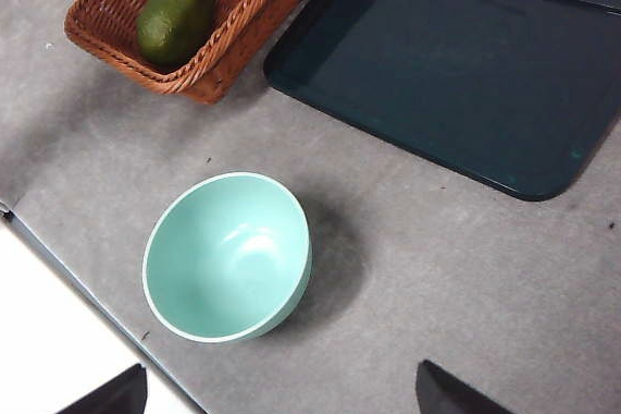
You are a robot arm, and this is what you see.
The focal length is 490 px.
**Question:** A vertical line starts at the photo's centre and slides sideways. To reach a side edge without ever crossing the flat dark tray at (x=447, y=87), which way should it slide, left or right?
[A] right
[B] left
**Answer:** [B]

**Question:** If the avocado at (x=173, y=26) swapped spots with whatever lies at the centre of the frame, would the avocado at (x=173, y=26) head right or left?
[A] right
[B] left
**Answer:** [A]

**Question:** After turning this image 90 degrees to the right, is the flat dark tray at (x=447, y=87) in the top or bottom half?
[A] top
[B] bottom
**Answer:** [B]

